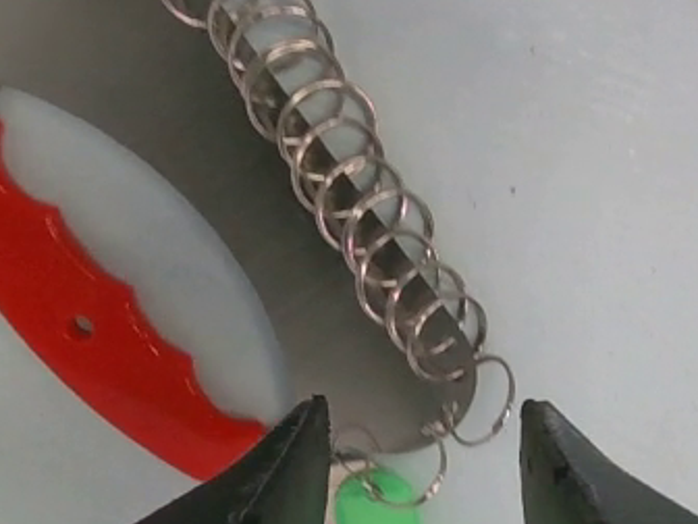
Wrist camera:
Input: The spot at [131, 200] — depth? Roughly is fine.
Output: 20 cm
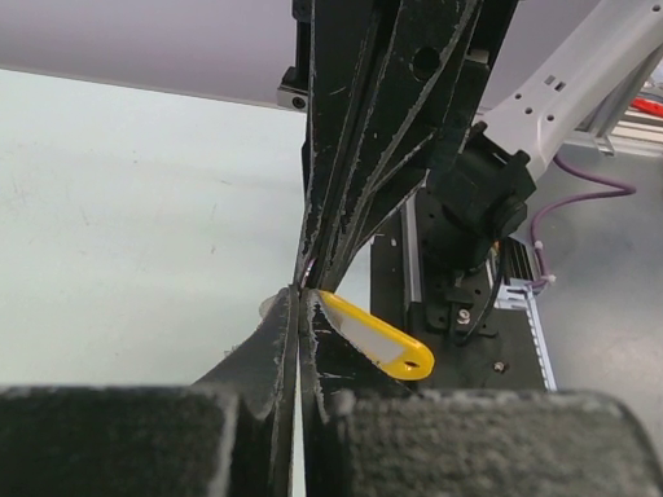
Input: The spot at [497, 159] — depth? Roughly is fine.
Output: 44 cm
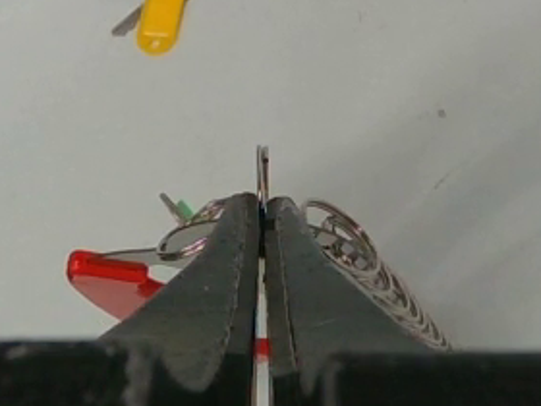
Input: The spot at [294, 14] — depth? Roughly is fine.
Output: 40 cm
